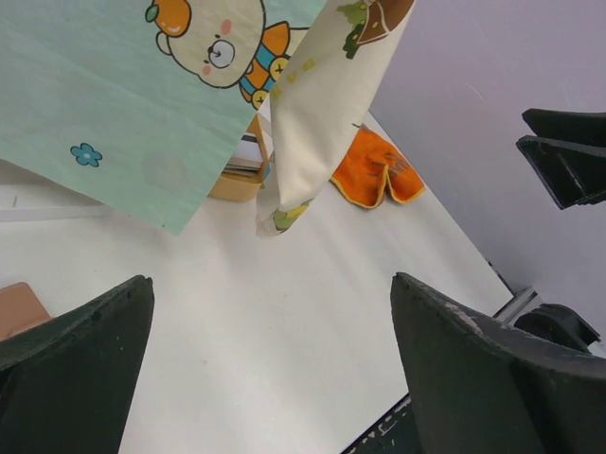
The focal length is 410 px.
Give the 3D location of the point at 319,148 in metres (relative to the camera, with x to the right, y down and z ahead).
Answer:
(0.011, -0.056, 0.294)

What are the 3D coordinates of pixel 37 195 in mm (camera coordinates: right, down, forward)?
(-254, -30, 373)

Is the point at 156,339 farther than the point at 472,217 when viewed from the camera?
No

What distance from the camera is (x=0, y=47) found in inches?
9.73

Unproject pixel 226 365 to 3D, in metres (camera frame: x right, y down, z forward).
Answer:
(-0.076, 0.138, 0.402)

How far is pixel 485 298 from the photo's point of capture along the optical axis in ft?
2.373

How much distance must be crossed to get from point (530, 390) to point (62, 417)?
8.8 cm

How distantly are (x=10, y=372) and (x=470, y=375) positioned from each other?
8.8 cm

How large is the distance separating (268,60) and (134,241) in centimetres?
26.4

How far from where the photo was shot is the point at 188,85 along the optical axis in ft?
0.860

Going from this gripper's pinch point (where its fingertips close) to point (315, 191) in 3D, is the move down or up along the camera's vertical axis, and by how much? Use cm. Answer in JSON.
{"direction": "up", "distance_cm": 4.6}

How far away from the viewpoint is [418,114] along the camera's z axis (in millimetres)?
920

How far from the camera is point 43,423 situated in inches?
2.90

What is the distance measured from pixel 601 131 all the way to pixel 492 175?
1.272ft

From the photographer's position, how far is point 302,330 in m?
0.476

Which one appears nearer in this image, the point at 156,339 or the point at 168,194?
the point at 168,194

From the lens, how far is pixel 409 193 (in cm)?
73.7

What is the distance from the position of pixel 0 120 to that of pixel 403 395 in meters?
0.499

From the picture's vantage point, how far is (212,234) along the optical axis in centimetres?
48.4

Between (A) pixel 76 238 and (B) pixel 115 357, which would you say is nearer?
(B) pixel 115 357

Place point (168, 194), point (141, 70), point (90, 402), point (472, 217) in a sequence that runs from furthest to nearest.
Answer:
point (472, 217) > point (168, 194) > point (141, 70) > point (90, 402)

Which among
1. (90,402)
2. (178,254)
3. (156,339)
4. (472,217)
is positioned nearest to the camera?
(90,402)

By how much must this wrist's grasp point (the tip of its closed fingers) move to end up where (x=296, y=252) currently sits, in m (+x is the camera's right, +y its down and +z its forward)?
(0.003, 0.014, 0.392)

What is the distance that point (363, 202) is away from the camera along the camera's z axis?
0.673 metres

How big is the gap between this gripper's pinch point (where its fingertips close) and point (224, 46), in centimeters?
16.1

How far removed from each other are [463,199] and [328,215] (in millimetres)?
414

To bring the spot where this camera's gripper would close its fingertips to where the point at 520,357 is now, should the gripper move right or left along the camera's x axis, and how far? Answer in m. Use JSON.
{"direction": "right", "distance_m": 0.050}
